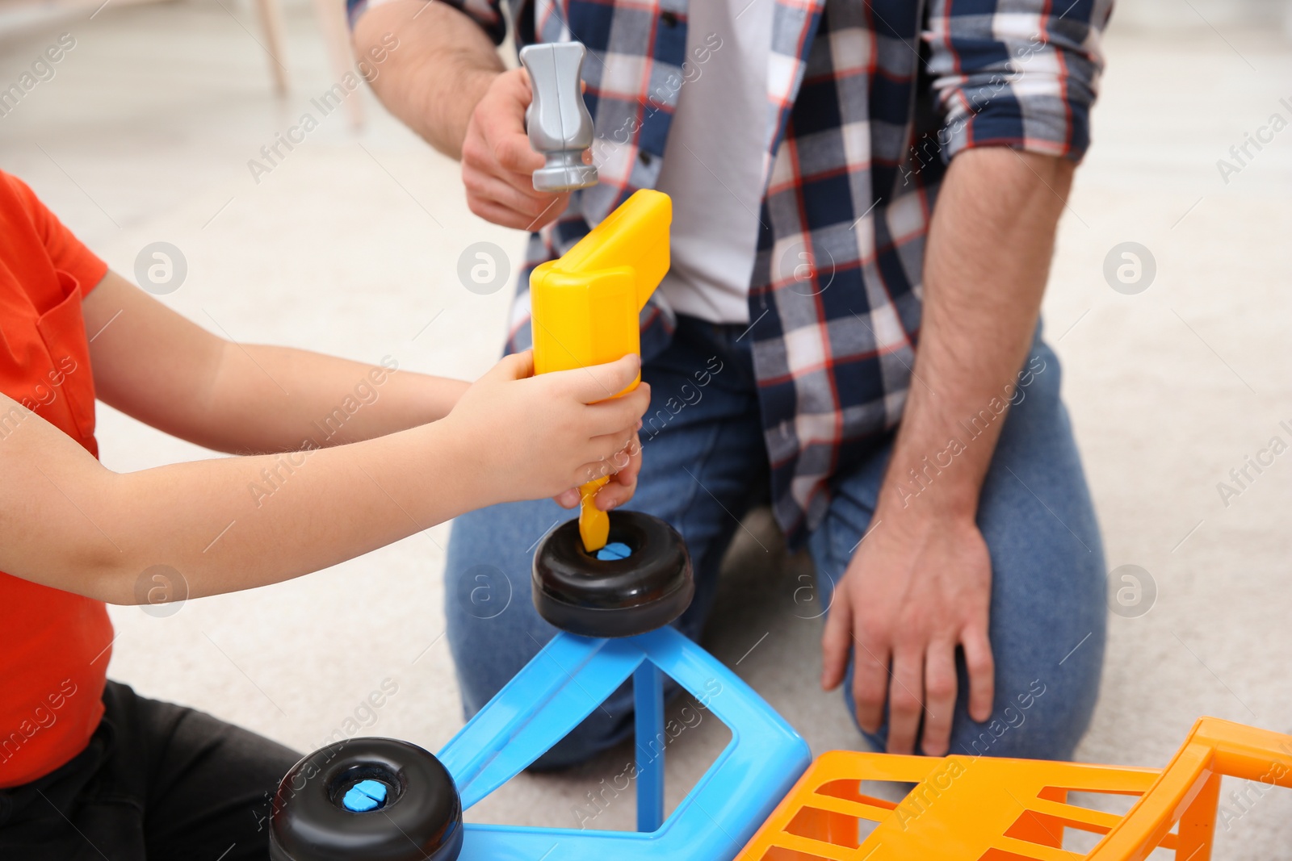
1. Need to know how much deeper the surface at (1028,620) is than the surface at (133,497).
13.7 inches more distance.
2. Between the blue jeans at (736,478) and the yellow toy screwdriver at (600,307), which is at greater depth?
The more distant is the blue jeans.
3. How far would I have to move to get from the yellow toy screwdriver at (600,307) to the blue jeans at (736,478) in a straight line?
Estimated: 20.4 inches.
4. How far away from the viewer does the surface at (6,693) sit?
Estimated at 41.6 inches.
